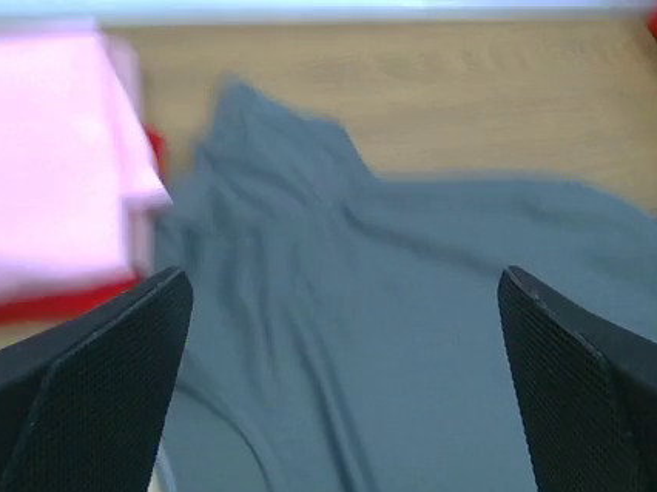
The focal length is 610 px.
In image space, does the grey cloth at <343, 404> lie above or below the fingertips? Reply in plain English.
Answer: The grey cloth at <343, 404> appears below the fingertips in the photo.
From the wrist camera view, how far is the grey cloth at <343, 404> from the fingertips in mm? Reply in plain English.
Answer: About 301 millimetres.
